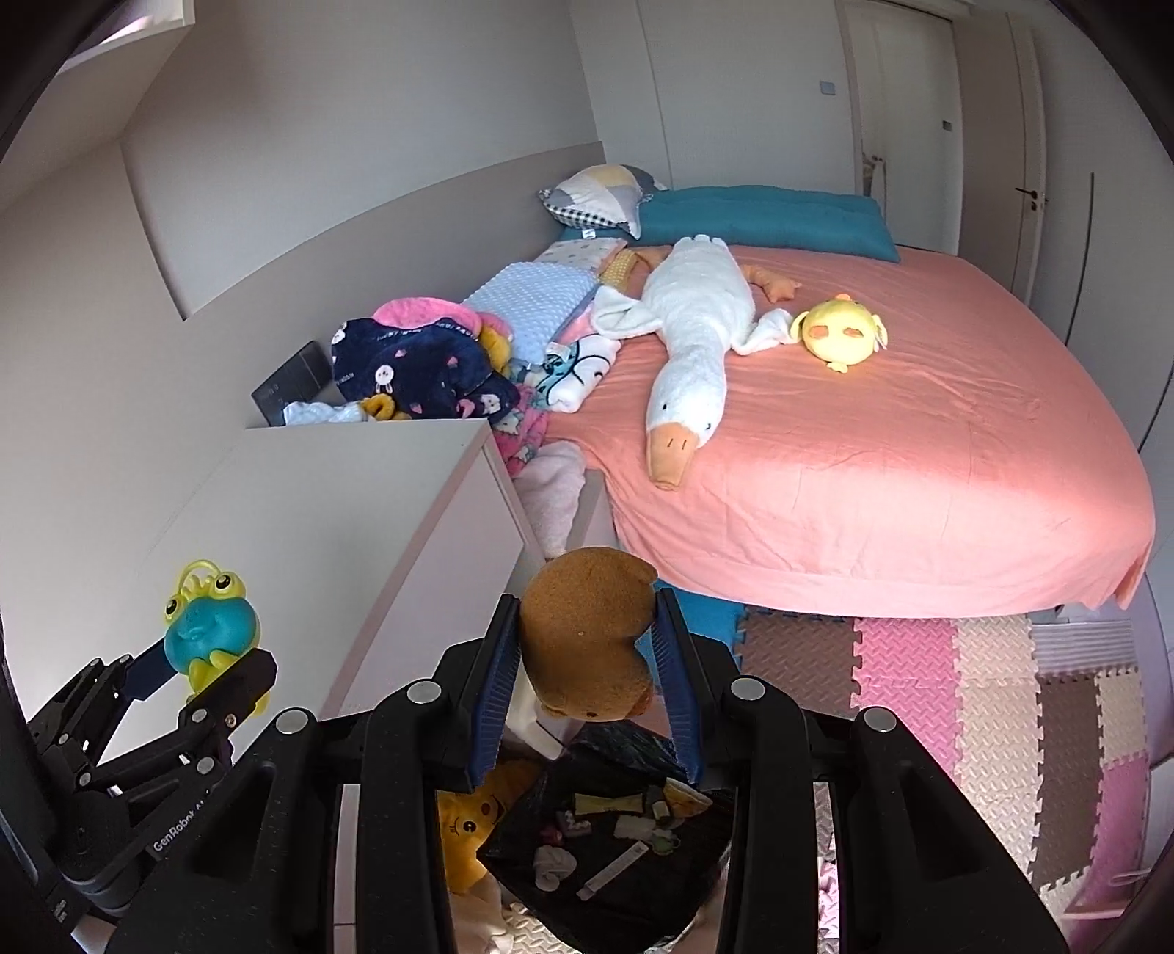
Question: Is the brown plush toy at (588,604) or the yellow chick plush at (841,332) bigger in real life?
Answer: yellow chick plush

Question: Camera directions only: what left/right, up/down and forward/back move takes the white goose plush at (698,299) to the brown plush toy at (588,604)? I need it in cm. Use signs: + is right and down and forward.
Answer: -24.2, 44.7, -79.4

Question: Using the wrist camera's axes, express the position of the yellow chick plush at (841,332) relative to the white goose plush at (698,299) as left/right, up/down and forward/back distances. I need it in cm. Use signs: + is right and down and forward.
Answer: 30.6, 7.5, -8.1

